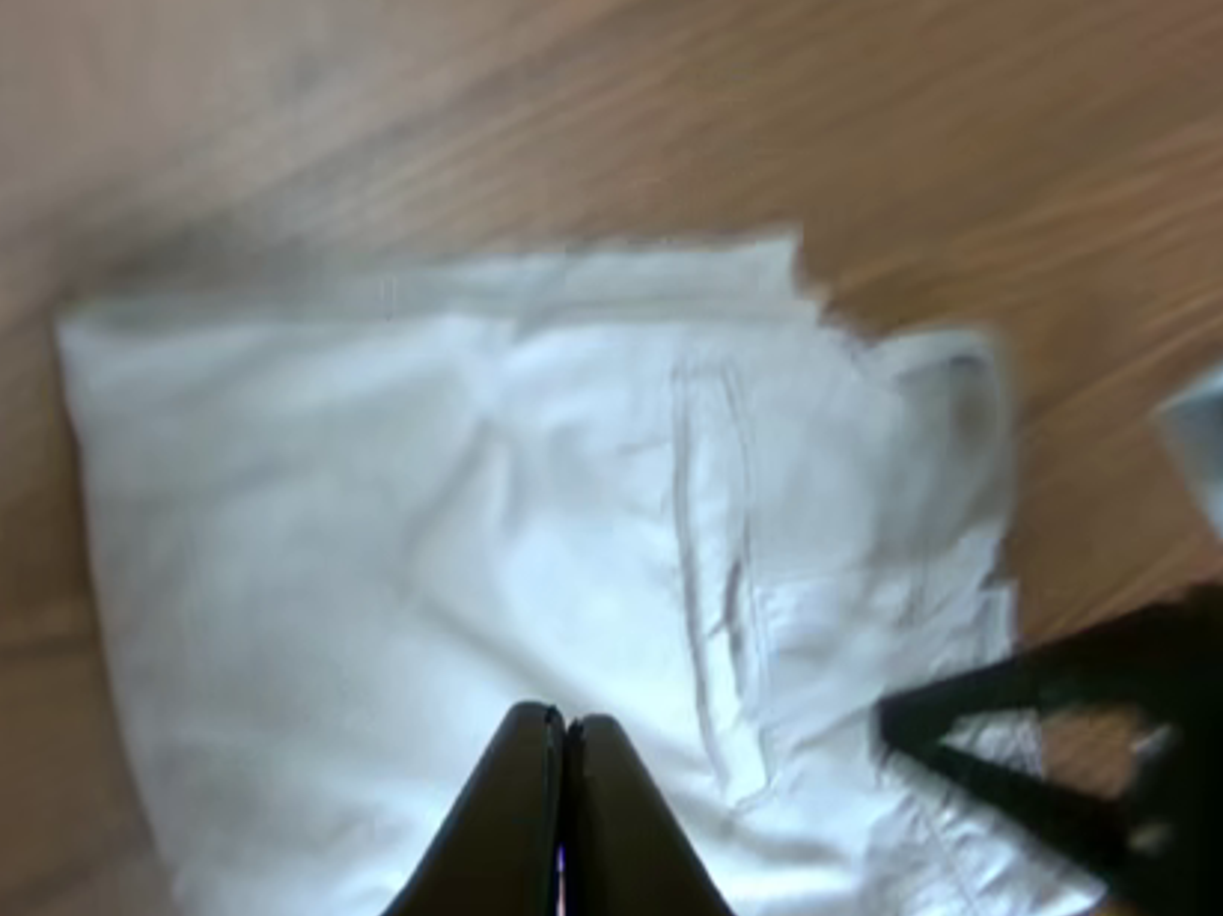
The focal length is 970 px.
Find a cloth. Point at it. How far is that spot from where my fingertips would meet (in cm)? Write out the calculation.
Where the fingertips would meet: at (559, 752), depth ≈ 9.5 cm
Cloth: at (489, 483), depth ≈ 31.4 cm
Ahead = object depth − fingertip depth = 31.4 − 9.5 = 21.9 cm
Right of the fingertips ≈ -2.5 cm
Down from the fingertips ≈ -1.0 cm
Distance = √(ahead² + right² + down²) = √(21.9² + (-2.5)² + (-1.0)²) = 22.1 cm
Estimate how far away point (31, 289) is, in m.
0.267
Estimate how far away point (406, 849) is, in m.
0.307
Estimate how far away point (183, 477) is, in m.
0.284
